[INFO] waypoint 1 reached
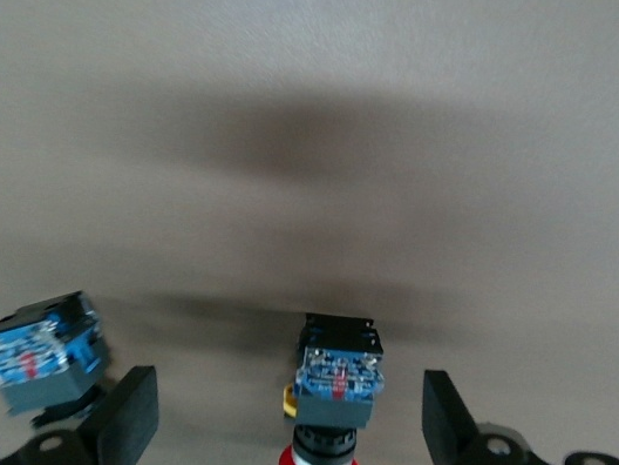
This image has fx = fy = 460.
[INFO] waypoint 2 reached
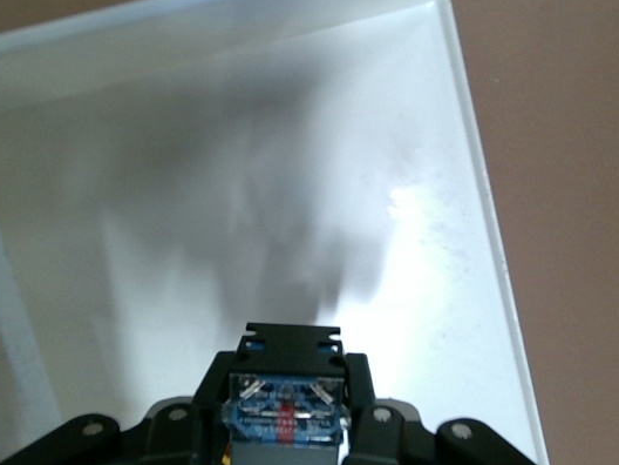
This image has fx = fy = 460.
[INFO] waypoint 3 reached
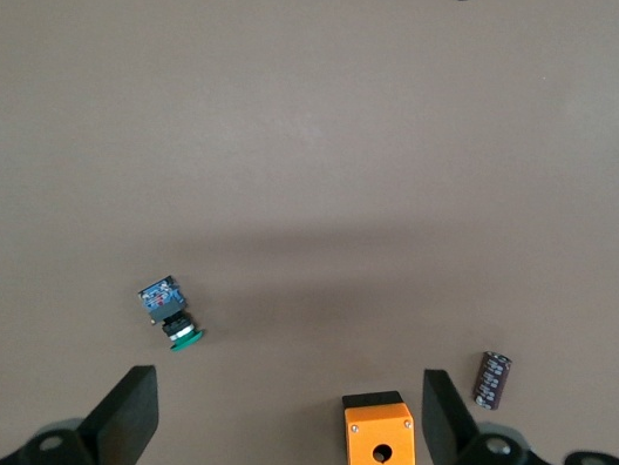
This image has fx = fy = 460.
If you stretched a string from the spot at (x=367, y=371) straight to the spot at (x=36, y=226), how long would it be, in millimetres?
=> Around 418 millimeters.
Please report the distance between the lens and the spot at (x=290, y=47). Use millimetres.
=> Around 503 millimeters.
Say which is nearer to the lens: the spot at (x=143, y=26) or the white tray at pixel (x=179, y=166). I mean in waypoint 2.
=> The spot at (x=143, y=26).
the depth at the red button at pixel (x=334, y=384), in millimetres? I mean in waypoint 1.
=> Around 189 millimeters.
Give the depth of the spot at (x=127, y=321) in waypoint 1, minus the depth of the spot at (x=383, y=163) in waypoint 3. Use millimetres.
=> -307 millimeters.
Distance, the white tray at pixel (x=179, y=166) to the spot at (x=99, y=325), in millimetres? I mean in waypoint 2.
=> Around 101 millimeters.
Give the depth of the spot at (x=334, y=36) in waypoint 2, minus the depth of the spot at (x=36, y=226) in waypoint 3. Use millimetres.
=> -270 millimeters.
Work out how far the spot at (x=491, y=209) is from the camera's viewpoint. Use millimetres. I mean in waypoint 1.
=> Around 194 millimeters.
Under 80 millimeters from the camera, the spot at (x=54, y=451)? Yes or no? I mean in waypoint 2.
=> No.
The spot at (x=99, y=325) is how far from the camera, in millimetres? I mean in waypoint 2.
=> Around 260 millimeters.
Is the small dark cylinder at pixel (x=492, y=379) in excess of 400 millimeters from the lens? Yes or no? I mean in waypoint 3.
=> Yes.
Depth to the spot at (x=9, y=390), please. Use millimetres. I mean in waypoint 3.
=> Around 539 millimeters.
